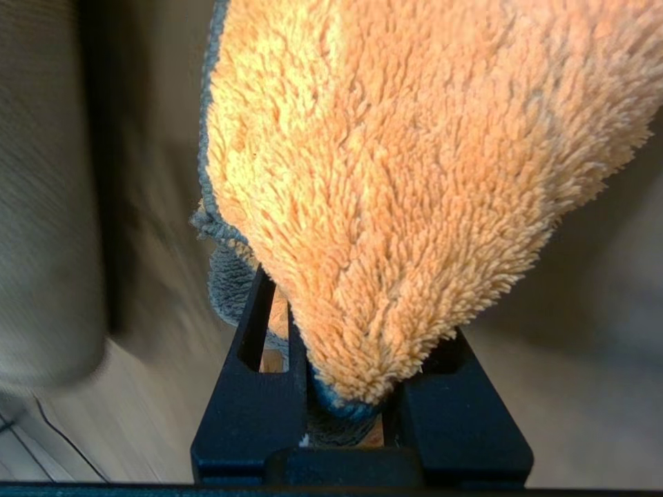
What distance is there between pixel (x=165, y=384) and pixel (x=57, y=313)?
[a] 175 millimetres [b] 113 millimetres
[a]
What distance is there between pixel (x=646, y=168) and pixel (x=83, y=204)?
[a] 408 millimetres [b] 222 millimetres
[b]
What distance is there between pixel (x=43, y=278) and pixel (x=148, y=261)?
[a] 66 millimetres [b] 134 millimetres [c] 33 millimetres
[a]
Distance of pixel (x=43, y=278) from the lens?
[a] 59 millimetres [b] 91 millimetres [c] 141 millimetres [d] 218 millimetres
[d]
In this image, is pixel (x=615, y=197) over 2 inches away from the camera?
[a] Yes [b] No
[a]
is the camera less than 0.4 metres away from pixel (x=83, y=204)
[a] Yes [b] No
[a]
